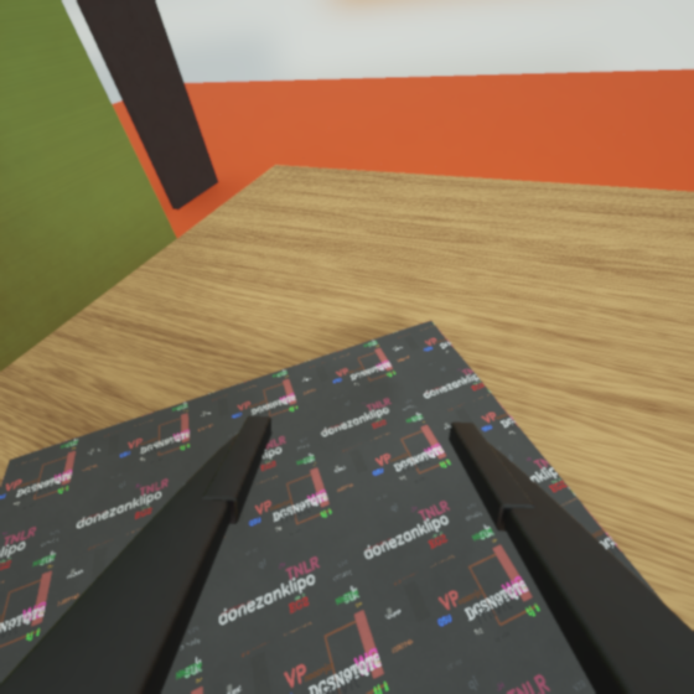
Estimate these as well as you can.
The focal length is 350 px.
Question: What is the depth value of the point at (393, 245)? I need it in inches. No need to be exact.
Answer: 12 in

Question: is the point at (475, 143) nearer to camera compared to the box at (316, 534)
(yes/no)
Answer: no

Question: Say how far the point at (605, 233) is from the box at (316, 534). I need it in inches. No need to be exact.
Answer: 12 in

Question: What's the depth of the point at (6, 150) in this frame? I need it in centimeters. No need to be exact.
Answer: 41 cm

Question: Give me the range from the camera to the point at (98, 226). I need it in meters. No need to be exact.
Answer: 0.53 m

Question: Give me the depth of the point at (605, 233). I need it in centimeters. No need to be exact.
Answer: 29 cm

